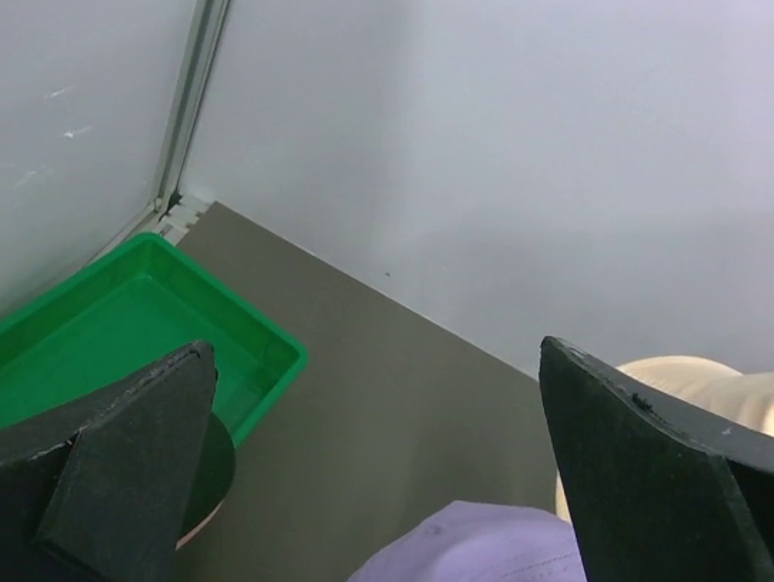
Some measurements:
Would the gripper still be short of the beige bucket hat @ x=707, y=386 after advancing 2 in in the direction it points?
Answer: yes
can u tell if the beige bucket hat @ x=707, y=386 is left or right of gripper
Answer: right
